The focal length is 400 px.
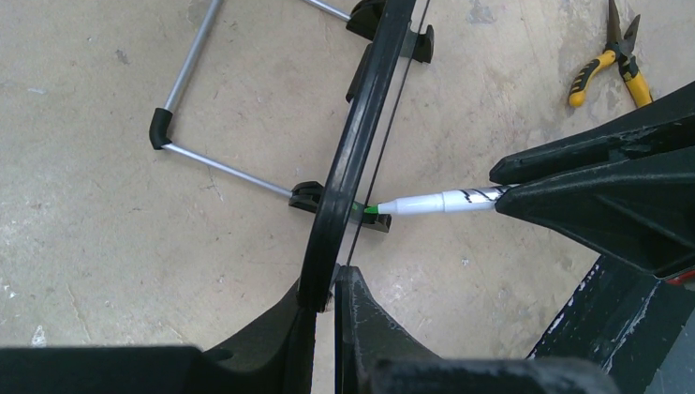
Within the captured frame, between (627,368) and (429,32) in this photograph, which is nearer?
(429,32)

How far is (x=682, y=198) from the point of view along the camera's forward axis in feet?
0.49

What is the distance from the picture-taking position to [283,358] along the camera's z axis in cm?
7.0

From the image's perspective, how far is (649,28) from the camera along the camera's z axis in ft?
1.47

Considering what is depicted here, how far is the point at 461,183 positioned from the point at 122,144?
0.25 meters

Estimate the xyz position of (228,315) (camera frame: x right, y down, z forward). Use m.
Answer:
(-0.078, 0.077, 0.261)

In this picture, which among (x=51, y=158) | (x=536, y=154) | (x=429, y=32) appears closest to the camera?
(x=536, y=154)

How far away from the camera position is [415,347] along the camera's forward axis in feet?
0.25

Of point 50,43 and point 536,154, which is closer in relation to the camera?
point 536,154

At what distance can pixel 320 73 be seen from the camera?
31.1cm

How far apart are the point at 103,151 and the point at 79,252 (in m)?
0.06

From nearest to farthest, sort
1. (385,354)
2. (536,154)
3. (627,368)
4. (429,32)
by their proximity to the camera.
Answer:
1. (385,354)
2. (536,154)
3. (429,32)
4. (627,368)

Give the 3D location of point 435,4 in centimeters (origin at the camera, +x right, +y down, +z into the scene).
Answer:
(7.8, -17.0, 35.7)

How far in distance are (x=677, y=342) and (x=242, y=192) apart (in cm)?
42.6

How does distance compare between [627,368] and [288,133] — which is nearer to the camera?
[288,133]

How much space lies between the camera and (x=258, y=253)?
0.27m

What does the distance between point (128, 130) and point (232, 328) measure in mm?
144

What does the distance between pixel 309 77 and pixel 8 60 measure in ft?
0.61

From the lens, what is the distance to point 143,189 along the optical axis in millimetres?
258

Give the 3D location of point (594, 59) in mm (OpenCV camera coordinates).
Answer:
(248, -137, 399)

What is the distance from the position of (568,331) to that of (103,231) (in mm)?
367

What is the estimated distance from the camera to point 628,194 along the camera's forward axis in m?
0.15

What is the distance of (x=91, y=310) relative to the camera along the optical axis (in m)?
0.24
